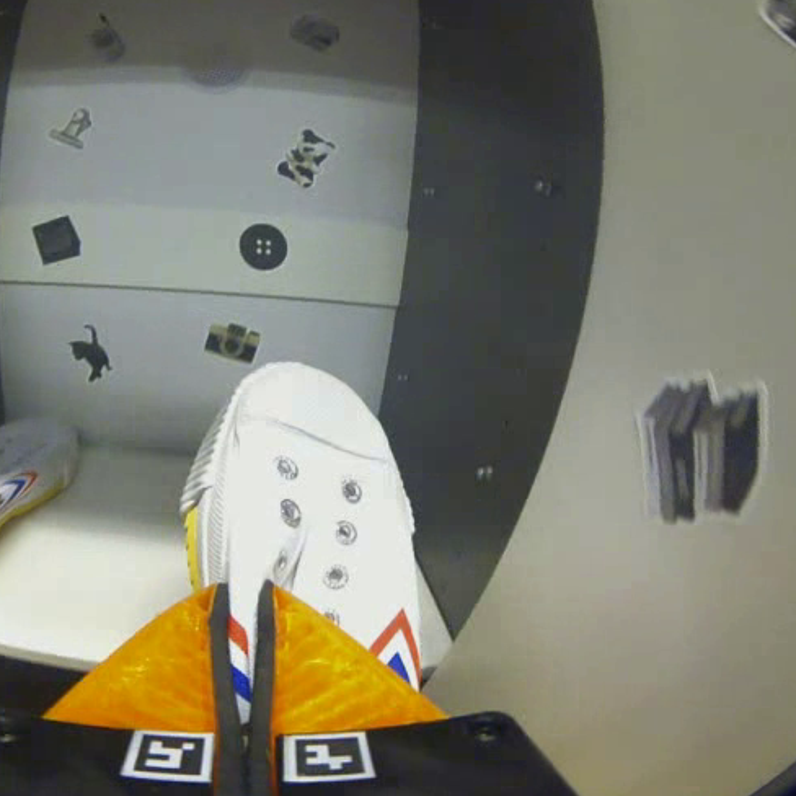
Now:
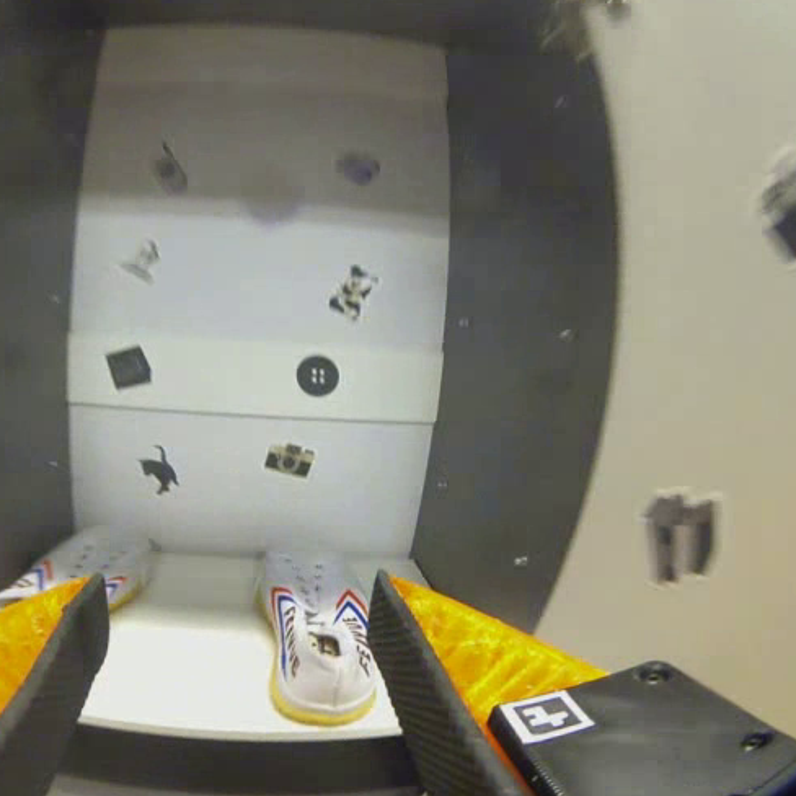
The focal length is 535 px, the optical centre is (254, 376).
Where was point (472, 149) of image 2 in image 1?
[443, 13]
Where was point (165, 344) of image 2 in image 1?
[96, 215]
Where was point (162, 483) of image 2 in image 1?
[94, 368]
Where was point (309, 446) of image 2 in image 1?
[254, 326]
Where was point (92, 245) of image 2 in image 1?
[22, 117]
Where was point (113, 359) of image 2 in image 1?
[40, 231]
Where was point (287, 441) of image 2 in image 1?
[230, 320]
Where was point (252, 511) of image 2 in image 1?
[191, 400]
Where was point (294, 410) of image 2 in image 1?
[238, 285]
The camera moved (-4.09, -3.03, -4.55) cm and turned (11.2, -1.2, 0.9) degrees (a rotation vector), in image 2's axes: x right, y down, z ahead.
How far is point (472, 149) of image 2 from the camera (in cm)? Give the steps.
Same point in image 1: (443, 13)
Lens distortion: too large to triangulate
Depth ~ 39.2 cm
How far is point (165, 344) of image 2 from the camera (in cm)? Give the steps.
Same point in image 1: (96, 215)
Lens distortion: too large to triangulate
Depth ~ 46.7 cm
